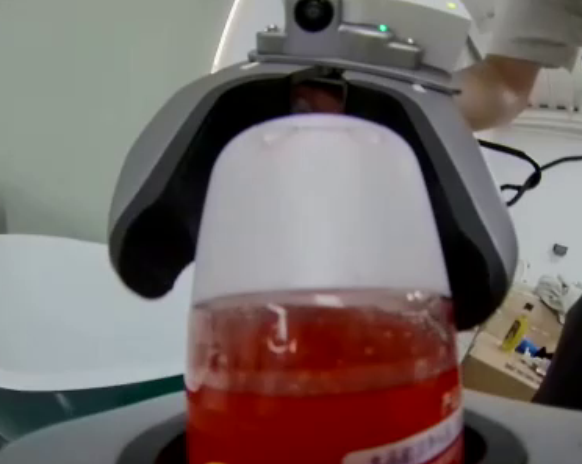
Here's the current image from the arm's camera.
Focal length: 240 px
depth reading for the spot at [118, 285] (mm): 703
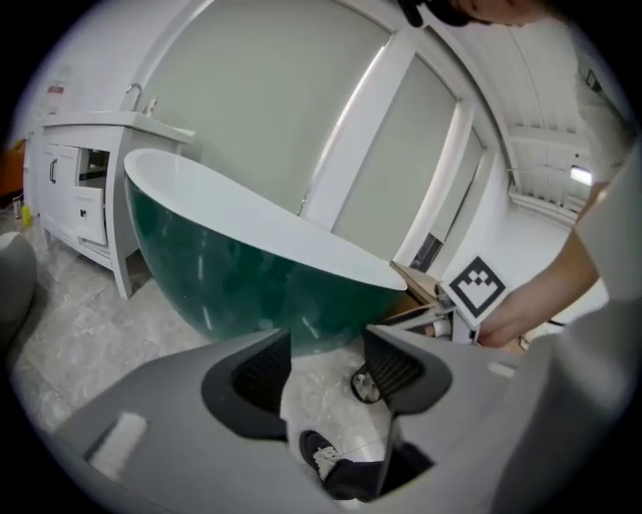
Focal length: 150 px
depth reading for the spot at [456, 189] (mm): 1371
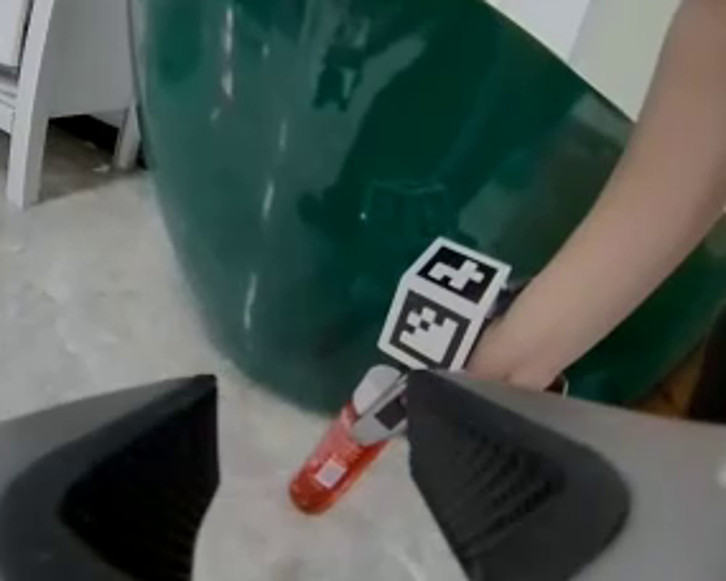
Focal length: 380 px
depth reading for the spot at [8, 151] (mm): 689
